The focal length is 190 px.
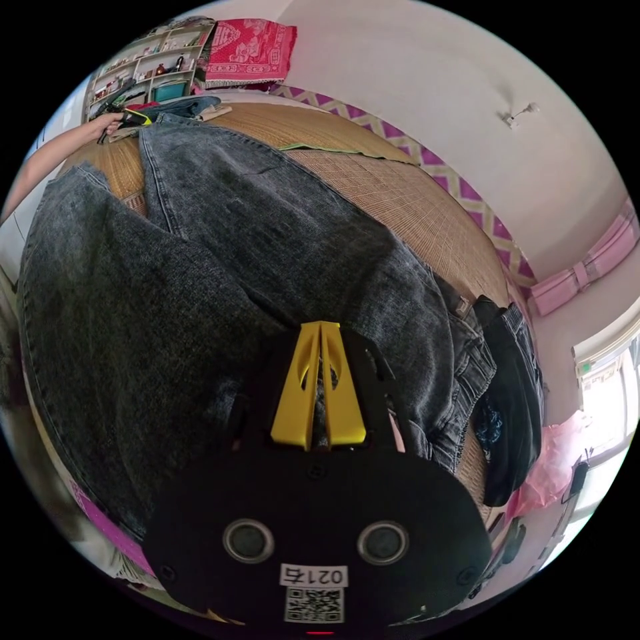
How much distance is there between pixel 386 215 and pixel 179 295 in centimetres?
60.2

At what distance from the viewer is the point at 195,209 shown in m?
0.246

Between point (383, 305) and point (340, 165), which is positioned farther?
point (340, 165)

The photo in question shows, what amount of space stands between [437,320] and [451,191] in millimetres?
2371

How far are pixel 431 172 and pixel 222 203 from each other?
2.504 m

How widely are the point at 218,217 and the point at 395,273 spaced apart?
321 mm

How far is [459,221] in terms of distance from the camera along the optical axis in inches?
42.10

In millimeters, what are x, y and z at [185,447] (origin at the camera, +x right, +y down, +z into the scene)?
(-134, 118, 132)

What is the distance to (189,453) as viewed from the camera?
0.430ft

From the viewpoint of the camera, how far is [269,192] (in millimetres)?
322

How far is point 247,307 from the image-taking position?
0.207 m

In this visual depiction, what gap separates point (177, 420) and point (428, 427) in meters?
0.363

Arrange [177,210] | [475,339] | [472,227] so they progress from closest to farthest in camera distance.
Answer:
[177,210], [475,339], [472,227]

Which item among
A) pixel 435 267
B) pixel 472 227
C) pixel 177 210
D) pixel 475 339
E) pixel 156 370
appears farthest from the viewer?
pixel 472 227

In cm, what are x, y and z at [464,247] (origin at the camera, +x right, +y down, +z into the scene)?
(79.9, -44.0, 82.4)

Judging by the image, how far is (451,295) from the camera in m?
0.395

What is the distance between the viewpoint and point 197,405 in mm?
151

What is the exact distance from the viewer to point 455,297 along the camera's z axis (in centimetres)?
39.5

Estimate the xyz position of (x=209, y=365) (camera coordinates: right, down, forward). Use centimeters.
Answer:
(-11.5, 4.0, 16.8)

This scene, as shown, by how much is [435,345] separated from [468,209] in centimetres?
241.6

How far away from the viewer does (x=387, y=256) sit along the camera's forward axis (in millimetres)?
328

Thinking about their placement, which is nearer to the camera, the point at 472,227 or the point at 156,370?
the point at 156,370

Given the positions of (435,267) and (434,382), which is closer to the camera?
(434,382)
